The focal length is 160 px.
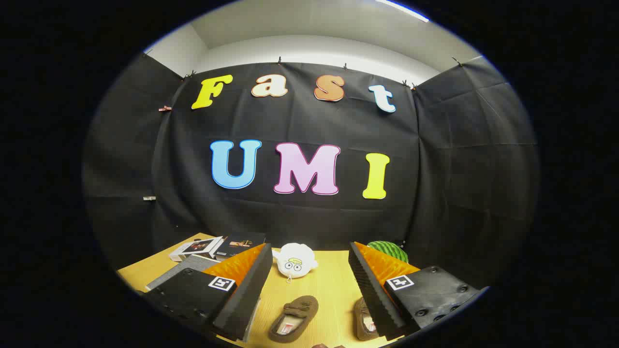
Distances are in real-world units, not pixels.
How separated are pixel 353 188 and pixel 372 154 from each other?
28.4 centimetres

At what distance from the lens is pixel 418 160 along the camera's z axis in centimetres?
101.6

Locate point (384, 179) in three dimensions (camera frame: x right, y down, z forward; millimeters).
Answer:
(458, -9, 961)

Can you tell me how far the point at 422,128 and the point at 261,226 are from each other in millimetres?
1425

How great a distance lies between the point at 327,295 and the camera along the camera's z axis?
0.39 m

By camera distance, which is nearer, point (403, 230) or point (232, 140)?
point (232, 140)

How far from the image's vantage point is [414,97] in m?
1.03

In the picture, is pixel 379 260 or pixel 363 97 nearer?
pixel 379 260

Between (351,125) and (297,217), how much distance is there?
72.8 centimetres

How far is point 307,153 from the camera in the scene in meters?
0.89

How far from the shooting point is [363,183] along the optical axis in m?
0.94

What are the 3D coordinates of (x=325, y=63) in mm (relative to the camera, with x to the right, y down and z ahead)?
(92, -1072, 931)

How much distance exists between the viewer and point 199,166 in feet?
2.65

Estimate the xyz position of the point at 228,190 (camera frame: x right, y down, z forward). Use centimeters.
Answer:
(-50.4, 6.7, 83.7)

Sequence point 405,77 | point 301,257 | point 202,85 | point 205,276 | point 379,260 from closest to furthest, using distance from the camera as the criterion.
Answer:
point 205,276
point 379,260
point 301,257
point 202,85
point 405,77

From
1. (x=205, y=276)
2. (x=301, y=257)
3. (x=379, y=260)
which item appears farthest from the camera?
(x=301, y=257)

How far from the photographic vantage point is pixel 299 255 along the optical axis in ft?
1.76

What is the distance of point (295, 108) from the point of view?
88.1 cm

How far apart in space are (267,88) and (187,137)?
2.153ft

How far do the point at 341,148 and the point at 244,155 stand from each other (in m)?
0.57

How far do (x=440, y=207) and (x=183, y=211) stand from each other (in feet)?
5.70

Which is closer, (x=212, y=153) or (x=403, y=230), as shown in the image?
(x=212, y=153)

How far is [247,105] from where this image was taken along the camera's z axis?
839 millimetres
